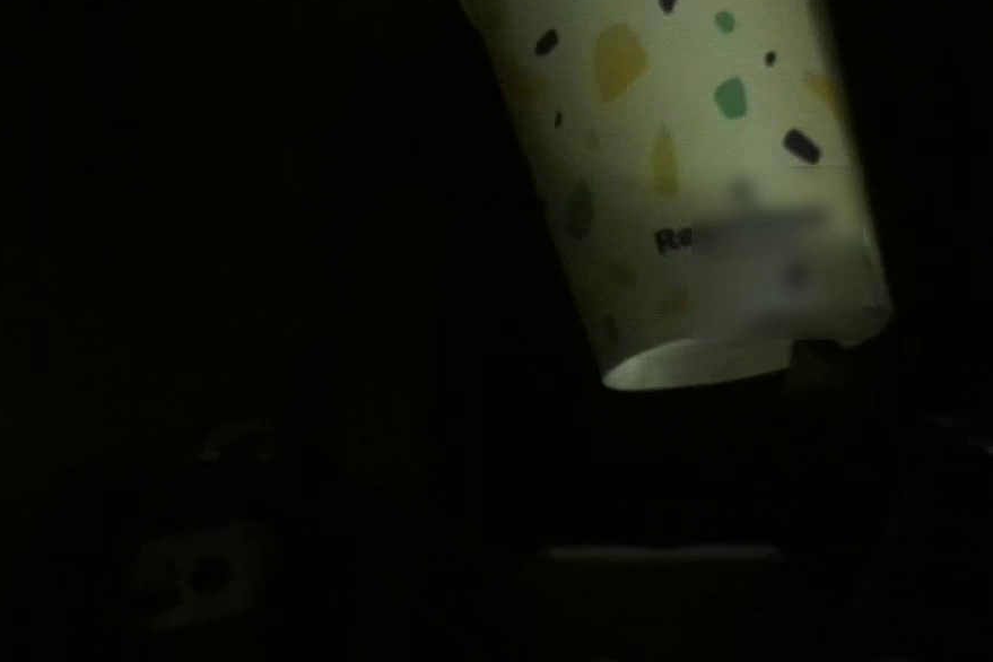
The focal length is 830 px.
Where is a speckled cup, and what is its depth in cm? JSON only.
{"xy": [660, 109], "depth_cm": 17.0}
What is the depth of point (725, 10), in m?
0.17
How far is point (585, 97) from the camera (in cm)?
18.0
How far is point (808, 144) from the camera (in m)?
0.17
